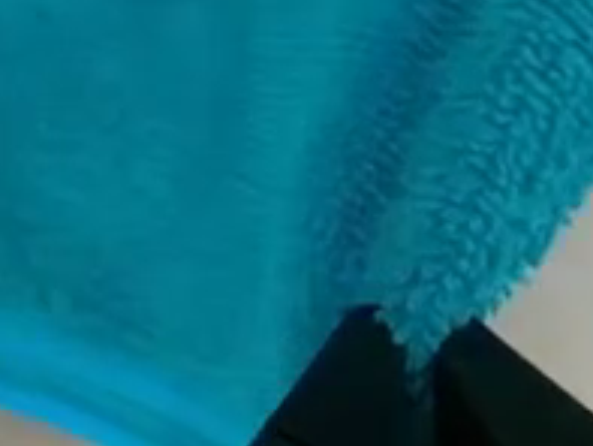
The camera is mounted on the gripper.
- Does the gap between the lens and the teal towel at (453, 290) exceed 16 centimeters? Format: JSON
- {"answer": false}
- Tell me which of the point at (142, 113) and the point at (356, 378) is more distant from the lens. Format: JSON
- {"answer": "point at (142, 113)"}
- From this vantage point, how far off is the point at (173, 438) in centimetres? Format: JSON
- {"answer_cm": 16.8}
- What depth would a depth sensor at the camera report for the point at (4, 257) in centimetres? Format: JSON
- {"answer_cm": 16.6}
